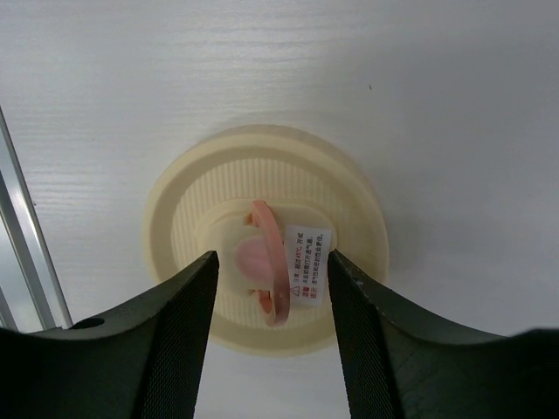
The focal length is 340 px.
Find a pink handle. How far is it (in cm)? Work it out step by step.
Position in the image: (274, 303)
Edge pixels: (264, 203), (277, 324)
Apparent span = sqrt((277 - 264)**2 + (324 - 203)**2) = 122 px
Real span ~ 5.3 cm
Depth = focal length * real span / apparent span = 340 * 5.3 / 122 = 14.8 cm
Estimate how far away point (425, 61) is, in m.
0.134
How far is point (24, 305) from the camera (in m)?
0.216
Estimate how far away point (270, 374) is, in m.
0.207
